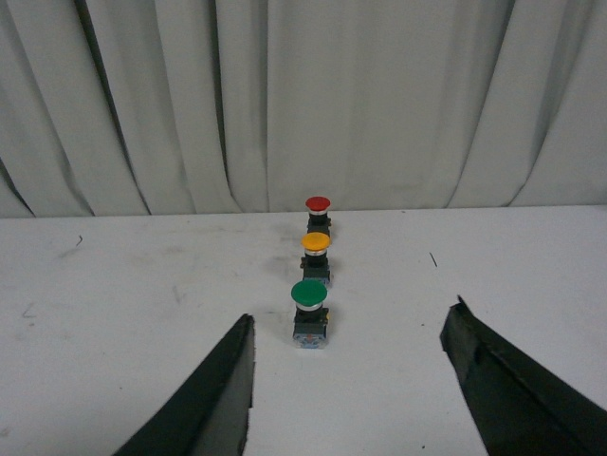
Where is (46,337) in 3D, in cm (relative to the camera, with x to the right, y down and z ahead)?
(-31.3, 12.7, 45.4)

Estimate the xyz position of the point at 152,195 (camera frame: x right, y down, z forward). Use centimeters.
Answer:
(-27.4, -6.7, 67.9)

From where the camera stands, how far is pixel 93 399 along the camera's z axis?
1.248ft

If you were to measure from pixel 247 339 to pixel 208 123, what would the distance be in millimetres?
548

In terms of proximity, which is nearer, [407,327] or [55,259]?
[407,327]

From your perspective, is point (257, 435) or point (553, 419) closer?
point (553, 419)

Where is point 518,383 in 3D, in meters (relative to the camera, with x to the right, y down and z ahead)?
(0.040, 0.028, 0.070)

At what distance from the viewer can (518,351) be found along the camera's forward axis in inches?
3.11

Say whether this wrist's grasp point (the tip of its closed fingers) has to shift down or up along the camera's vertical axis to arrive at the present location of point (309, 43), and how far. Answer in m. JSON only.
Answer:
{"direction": "up", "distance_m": 0.285}

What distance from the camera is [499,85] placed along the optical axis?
1.837ft

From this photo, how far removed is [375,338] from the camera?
43.7cm

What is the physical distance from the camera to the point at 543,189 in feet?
2.209

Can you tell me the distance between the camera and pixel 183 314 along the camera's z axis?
48.1 cm

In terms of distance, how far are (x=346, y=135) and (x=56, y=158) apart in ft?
1.616

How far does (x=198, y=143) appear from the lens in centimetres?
60.4

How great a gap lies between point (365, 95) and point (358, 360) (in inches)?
15.05

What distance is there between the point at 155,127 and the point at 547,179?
2.207 feet

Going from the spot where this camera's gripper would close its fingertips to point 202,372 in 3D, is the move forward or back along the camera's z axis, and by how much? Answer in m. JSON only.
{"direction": "back", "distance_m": 0.024}

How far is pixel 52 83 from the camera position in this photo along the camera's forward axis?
558 mm

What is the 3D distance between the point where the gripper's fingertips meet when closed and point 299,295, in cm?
29.6

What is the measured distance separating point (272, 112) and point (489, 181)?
1.304 feet

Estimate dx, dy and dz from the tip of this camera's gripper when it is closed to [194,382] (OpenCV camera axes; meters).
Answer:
(-0.029, 0.007, -0.027)

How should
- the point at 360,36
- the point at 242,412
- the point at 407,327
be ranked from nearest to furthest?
the point at 242,412, the point at 407,327, the point at 360,36

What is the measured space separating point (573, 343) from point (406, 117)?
1.239ft

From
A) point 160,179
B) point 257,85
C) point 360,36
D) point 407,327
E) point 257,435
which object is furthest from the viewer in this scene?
point 160,179

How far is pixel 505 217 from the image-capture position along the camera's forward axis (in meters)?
0.670

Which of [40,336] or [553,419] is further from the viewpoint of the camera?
[40,336]
